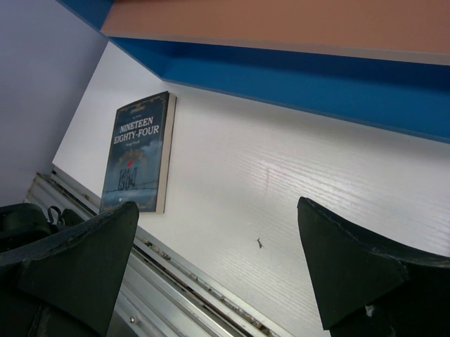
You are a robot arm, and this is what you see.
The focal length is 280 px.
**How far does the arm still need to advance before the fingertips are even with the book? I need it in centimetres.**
26.5

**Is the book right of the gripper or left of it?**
left

